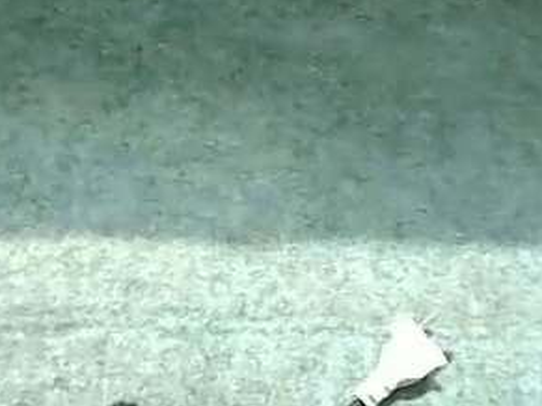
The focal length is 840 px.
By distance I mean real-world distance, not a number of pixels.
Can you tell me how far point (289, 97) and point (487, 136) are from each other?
10.1 centimetres

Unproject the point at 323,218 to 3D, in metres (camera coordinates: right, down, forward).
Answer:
(0.022, 0.007, 0.353)

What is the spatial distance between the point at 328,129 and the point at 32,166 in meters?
0.133

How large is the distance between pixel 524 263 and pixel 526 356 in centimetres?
4.5

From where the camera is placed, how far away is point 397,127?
39.3cm

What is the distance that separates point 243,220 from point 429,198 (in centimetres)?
9.2

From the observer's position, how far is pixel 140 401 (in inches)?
11.28

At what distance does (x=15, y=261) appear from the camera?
294 millimetres

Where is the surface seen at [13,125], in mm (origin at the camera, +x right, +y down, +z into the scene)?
(-99, -30, 321)

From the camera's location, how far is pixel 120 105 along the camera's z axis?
34.3 centimetres

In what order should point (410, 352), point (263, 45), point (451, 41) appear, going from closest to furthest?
point (410, 352) → point (263, 45) → point (451, 41)

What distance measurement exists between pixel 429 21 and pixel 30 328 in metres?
0.259

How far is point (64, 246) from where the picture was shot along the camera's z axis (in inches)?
11.97

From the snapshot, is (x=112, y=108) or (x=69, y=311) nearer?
(x=69, y=311)

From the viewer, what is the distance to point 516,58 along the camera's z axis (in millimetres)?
445

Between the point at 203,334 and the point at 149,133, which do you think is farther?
the point at 149,133

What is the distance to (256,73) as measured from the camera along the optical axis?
377 millimetres

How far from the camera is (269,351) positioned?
31.5 cm

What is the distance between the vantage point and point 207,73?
1.206 ft

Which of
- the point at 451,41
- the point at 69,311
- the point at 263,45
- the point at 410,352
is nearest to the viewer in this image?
the point at 69,311

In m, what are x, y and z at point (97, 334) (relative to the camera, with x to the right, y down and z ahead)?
(-0.062, 0.047, 0.293)

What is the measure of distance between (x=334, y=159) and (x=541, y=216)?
10.4cm

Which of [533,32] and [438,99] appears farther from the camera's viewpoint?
[533,32]
